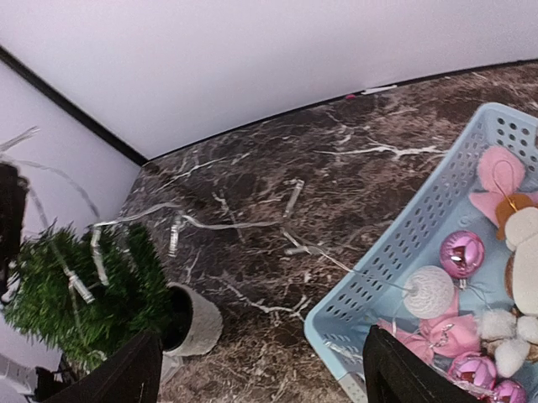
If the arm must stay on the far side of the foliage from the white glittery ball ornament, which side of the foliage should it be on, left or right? Left
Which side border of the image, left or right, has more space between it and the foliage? Right
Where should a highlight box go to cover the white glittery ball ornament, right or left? Right
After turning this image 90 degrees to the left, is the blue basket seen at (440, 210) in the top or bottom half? Top
